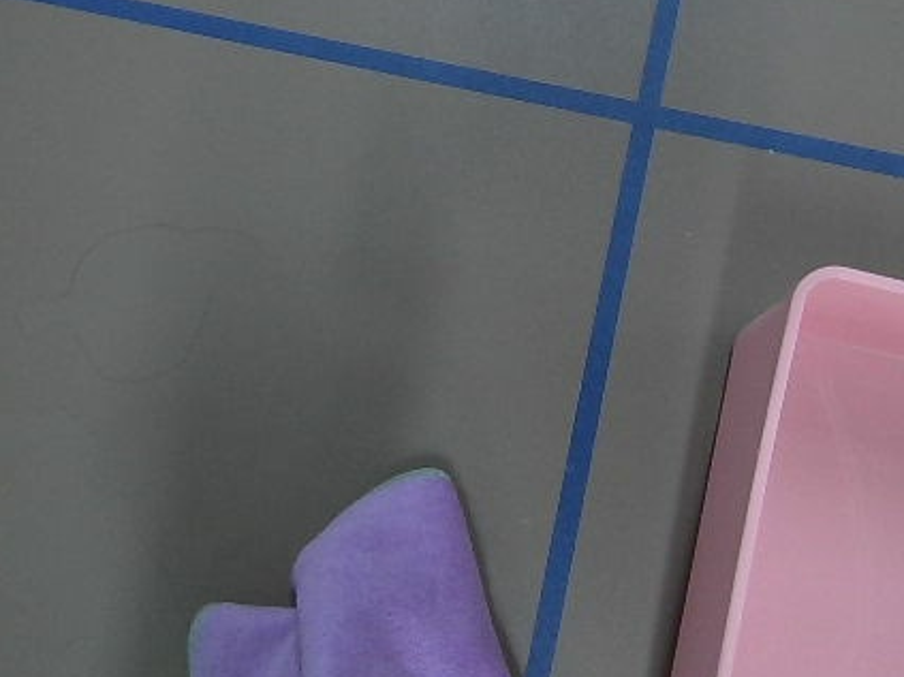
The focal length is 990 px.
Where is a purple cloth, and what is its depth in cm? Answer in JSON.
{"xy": [385, 658], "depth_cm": 34.5}
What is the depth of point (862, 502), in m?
0.406
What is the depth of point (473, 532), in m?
0.407
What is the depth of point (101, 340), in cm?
42.2
